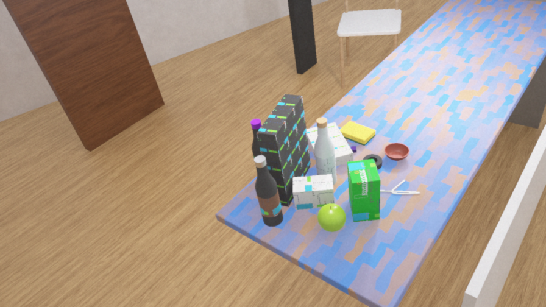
Input: From where this photo was taken, how far away is the bottle at (x=325, y=151)?
A. 2.29 m
B. 1.17 m
Output: B
Input: Which sits further from the lens, the point at (x=430, y=272) or the bowl at (x=397, y=151)?
A. the point at (x=430, y=272)
B. the bowl at (x=397, y=151)
Output: A
Input: In this photo, does the box at (x=286, y=145) lie less than 2 m from the point the shot was taken from?
A. No
B. Yes
Output: B
